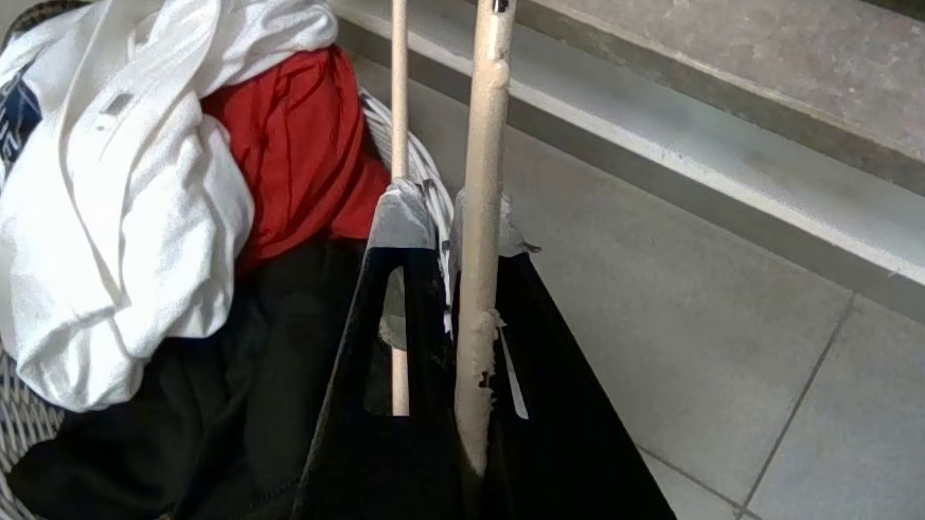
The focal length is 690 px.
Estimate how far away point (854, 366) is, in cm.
63.3
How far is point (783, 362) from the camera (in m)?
0.649
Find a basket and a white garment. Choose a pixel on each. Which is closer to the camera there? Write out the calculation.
Basket: pixel (0, 418), depth: about 48.6 cm
White garment: pixel (122, 207), depth: about 36.2 cm
Compare the depths: 36.2 < 48.6
Closer: white garment
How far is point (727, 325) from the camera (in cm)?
67.1
